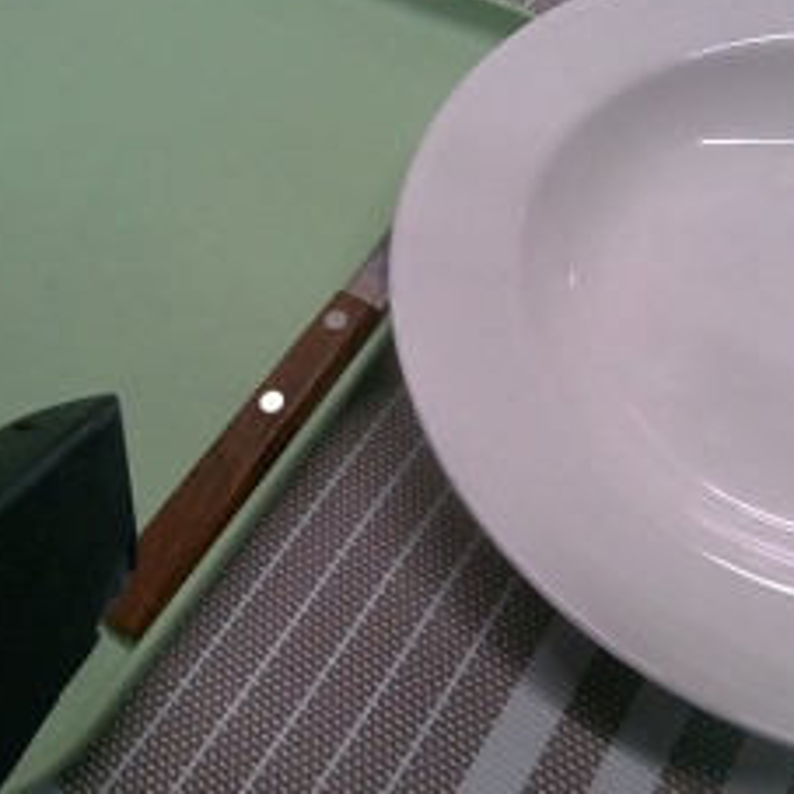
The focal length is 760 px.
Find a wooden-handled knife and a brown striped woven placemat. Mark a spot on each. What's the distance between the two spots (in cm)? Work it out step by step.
Wooden-handled knife: at (197, 512), depth ≈ 17.7 cm
Brown striped woven placemat: at (372, 666), depth ≈ 17.0 cm
Difference across the image ≈ 5.3 cm
Depth difference = 17.7 - 17.0 = 0.7 cm
Straight-line distance = √(difference across the image² + depth difference²) = √(5.3² + 0.7²) = 5.3 cm
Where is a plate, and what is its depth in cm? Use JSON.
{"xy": [788, 190], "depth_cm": 21.3}
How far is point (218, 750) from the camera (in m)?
0.16
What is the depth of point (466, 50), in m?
0.26
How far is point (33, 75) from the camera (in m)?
0.27
